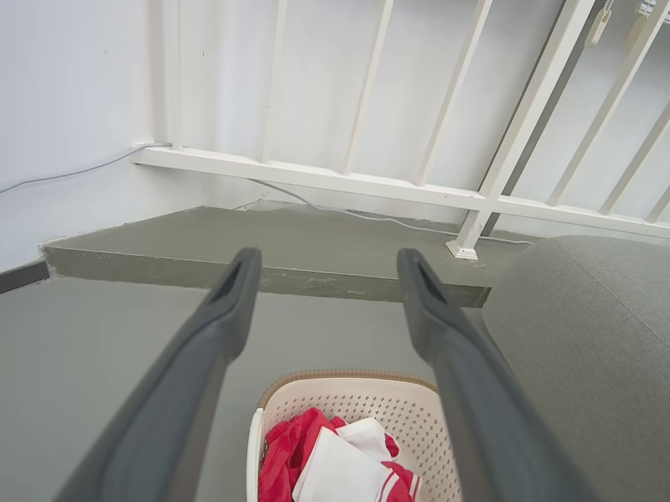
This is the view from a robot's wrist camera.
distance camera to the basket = 51.4cm
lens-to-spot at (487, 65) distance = 90.7cm
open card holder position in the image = Not in view
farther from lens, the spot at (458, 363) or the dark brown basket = No dark brown basket in this image
